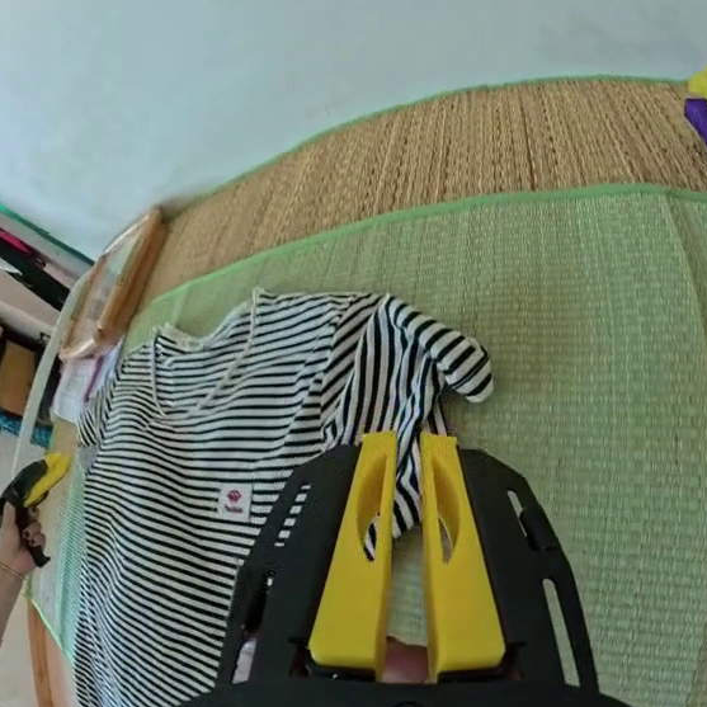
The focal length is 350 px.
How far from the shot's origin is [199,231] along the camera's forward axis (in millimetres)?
749

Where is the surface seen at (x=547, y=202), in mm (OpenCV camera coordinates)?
(189, -165, 322)

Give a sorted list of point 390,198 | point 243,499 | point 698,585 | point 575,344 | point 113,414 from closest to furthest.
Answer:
1. point 698,585
2. point 575,344
3. point 243,499
4. point 390,198
5. point 113,414

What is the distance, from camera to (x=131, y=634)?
365 mm

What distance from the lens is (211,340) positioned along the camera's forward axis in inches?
20.09

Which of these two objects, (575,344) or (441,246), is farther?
(441,246)

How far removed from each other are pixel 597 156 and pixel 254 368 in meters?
0.47

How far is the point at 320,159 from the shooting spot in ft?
1.97

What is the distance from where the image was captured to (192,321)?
1.895 feet

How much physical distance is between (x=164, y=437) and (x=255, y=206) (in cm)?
42.8

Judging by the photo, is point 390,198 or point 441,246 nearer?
point 441,246

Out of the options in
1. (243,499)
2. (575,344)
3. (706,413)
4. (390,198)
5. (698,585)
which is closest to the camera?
(698,585)

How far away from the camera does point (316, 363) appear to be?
364mm

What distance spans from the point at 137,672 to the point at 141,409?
41.7cm

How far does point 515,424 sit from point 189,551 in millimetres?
390

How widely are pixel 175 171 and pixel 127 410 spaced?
22.61 inches

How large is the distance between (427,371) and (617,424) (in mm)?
152

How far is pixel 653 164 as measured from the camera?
0.920ft

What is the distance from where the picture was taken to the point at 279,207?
1.933ft

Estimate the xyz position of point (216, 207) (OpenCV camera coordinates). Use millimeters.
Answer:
(-308, -335, 762)

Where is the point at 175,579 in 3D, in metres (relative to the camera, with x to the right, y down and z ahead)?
(-0.235, 0.261, 0.356)

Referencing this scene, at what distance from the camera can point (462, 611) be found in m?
0.05

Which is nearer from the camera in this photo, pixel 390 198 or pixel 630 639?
pixel 630 639
